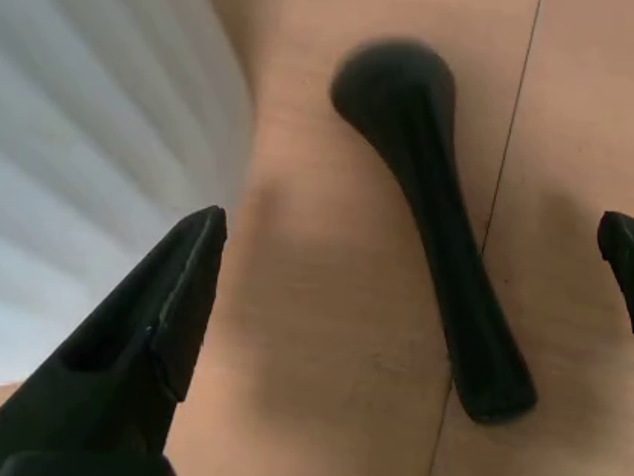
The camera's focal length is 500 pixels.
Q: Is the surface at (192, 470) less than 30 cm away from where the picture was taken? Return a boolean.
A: True
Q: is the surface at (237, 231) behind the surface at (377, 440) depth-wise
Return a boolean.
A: True
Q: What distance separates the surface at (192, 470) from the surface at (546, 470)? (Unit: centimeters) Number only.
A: 11.0
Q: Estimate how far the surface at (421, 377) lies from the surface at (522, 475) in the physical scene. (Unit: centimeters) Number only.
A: 4.1
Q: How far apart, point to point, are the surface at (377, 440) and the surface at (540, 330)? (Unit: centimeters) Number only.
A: 6.4
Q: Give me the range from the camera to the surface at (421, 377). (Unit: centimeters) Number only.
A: 15.9
